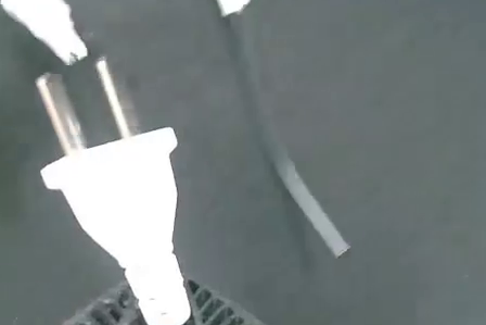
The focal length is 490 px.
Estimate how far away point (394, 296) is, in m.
0.27
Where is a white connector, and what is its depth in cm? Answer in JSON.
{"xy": [228, 2], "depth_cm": 23.1}
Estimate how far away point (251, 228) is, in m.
0.25
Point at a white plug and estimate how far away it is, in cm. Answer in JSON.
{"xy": [28, 1], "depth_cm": 21.2}
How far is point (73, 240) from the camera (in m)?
0.23
